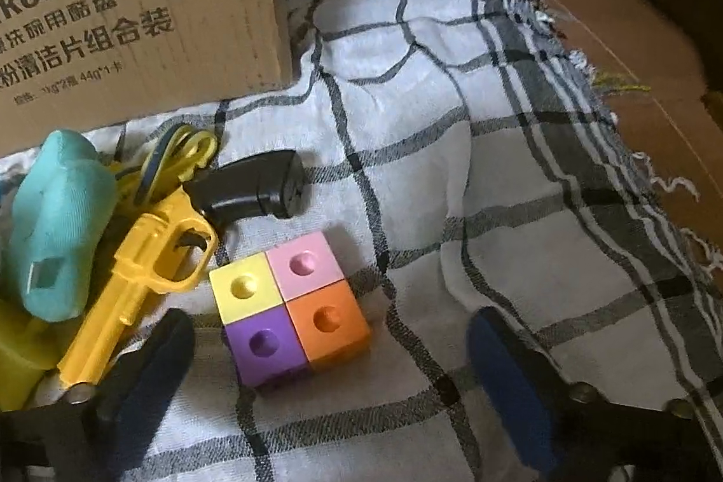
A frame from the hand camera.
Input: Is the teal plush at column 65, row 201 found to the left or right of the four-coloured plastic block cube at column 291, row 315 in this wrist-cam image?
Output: Left
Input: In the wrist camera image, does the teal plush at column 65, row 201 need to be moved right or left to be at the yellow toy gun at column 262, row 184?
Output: Right
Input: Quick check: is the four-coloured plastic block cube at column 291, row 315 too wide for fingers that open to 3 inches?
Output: No
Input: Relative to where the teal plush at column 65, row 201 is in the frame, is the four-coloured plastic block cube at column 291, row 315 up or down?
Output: Down
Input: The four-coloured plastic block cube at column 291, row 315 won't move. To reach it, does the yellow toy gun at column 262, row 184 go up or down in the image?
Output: Down
